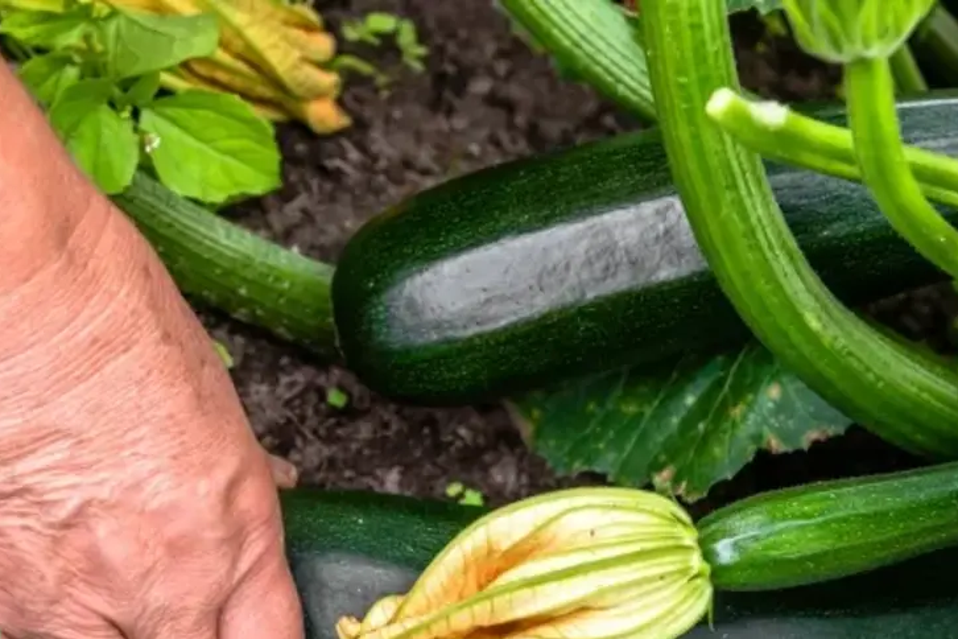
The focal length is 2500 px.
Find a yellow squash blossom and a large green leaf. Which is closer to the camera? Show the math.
Yellow squash blossom: pixel (537, 596), depth ≈ 61.0 cm
Large green leaf: pixel (677, 419), depth ≈ 73.4 cm
Comparison: 61.0 < 73.4
Closer: yellow squash blossom
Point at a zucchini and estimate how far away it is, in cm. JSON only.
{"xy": [624, 258], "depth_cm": 69.0}
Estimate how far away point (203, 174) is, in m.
0.707
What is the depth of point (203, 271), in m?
0.737
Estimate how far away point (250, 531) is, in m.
0.619
